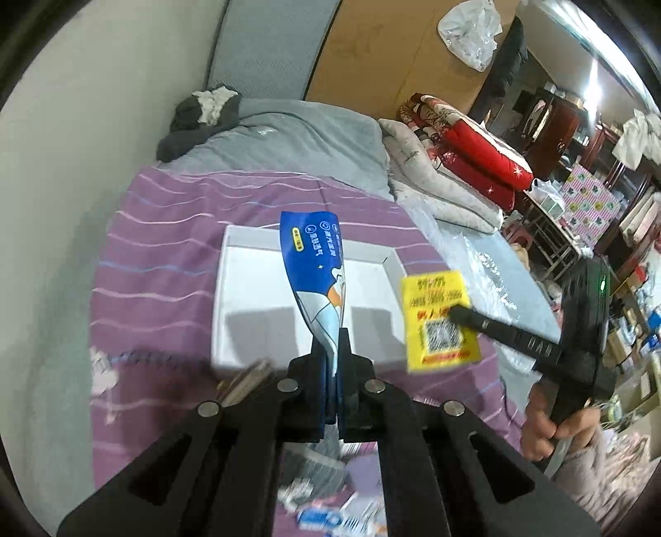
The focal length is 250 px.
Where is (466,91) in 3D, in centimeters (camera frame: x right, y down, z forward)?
(67.9, -89.2, 86.9)

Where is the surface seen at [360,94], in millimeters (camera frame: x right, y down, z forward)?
(139, -768, 897)

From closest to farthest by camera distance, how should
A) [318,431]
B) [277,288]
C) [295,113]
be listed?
[318,431] → [277,288] → [295,113]

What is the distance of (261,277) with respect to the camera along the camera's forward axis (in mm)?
329

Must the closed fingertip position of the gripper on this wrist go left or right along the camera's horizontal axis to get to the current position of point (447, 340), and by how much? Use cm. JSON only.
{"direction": "right", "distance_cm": 10.6}

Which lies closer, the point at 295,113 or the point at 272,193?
the point at 272,193

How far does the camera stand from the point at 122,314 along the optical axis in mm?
195

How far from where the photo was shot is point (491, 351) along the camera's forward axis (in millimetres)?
346

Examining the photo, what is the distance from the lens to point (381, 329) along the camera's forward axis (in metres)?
0.340

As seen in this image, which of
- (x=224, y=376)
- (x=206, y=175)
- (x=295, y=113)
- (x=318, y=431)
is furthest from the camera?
(x=295, y=113)

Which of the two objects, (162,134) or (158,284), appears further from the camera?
(162,134)

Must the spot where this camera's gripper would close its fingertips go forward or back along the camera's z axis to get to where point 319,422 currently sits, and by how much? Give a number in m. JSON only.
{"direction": "back", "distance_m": 0.063}

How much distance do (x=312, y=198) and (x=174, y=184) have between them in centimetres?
24.4

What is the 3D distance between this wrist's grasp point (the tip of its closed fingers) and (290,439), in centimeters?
6.8

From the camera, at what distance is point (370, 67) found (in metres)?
0.801

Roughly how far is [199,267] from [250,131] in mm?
527

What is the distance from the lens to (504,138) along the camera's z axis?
247.1cm

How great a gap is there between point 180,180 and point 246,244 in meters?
0.180

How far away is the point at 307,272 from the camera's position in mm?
112

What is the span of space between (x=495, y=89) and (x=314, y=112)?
91.0 cm

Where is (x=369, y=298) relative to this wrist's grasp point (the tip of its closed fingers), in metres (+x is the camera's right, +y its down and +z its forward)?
(0.061, 0.004, 0.241)

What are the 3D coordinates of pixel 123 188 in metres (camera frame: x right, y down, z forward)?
(-0.476, -0.195, 0.424)

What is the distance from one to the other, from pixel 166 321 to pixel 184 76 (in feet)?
2.699

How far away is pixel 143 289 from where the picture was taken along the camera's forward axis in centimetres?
22.7

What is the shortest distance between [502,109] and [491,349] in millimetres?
4022

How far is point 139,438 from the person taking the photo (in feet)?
0.406

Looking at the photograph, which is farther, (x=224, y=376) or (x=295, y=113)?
(x=295, y=113)
